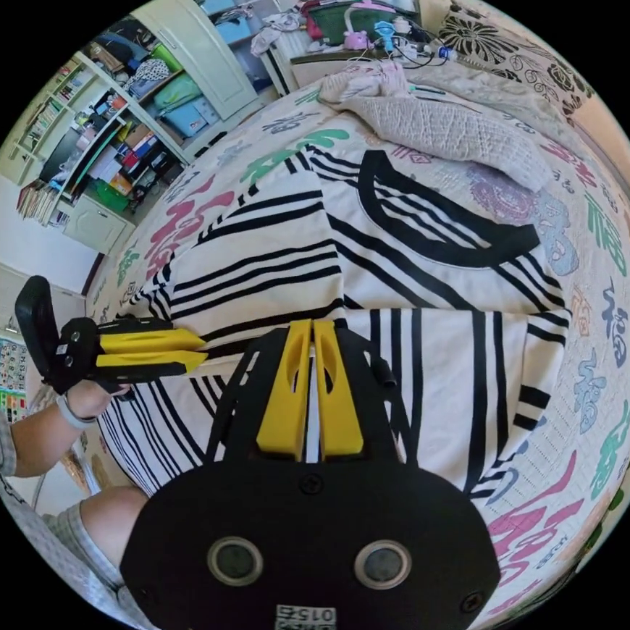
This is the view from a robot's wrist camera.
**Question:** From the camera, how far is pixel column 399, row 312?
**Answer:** ~149 mm

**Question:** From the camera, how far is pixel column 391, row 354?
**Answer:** ~141 mm

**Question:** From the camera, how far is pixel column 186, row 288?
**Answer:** ~222 mm

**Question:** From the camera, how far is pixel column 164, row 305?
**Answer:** ~228 mm

